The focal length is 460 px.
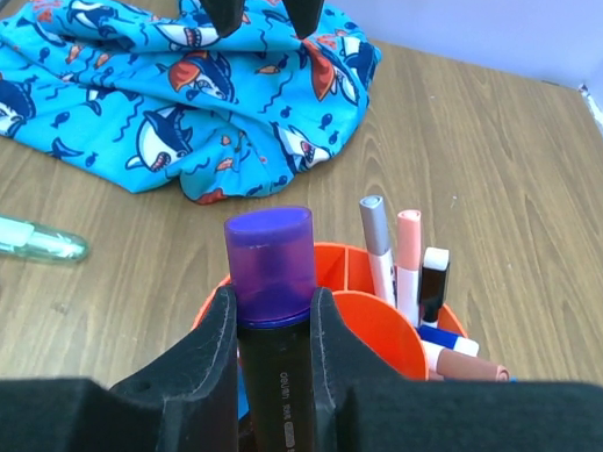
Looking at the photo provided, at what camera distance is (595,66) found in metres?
0.66

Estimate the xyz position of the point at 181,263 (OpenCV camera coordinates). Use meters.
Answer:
(-0.089, 0.028, 0.336)

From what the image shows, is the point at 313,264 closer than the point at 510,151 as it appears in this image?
Yes

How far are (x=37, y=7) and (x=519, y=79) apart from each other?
573mm

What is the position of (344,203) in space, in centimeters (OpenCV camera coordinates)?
(3.8, -1.9, 40.8)

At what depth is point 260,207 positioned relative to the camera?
38.2 centimetres

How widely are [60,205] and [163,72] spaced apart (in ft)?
0.47

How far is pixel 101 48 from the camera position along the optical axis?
42.7 centimetres

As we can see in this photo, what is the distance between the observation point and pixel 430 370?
0.21 metres

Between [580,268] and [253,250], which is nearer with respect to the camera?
[253,250]

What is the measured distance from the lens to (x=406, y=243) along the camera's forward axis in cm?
23.5

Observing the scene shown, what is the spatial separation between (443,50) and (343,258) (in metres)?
0.51

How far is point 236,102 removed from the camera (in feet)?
1.31

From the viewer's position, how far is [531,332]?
0.37 metres

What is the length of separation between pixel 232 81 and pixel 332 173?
0.12 meters

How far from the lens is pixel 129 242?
0.34m

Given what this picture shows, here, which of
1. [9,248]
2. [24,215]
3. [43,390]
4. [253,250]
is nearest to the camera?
[43,390]

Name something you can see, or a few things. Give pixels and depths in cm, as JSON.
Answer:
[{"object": "purple cap", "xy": [268, 257], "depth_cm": 12.7}]
